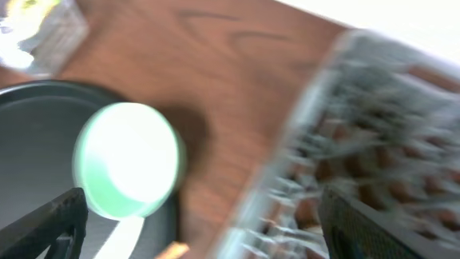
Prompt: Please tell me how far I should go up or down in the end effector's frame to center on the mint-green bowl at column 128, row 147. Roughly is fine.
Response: down 0.09 meters

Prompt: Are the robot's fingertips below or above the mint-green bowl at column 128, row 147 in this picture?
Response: below

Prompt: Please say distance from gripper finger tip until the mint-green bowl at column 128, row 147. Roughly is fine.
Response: 0.22 meters

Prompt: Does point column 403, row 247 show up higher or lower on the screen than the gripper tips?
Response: lower

